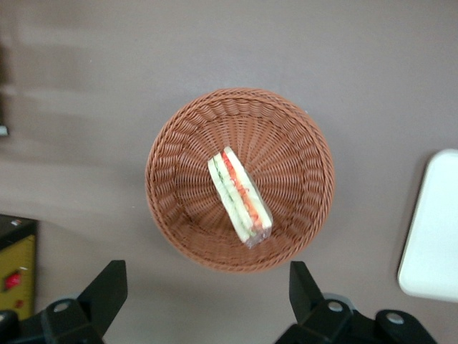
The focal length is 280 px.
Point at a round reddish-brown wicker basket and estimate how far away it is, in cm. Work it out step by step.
Pixel: (279, 145)
Endpoints: (146, 180), (333, 180)
Size in pixels = 333 - 146 = 187 px
True size: about 28.9 cm
Distance = focal length * true size / size in pixels = 280 * 28.9 / 187 = 43.3 cm
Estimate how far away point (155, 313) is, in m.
0.531
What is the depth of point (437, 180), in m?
0.478
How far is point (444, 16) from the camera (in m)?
0.437
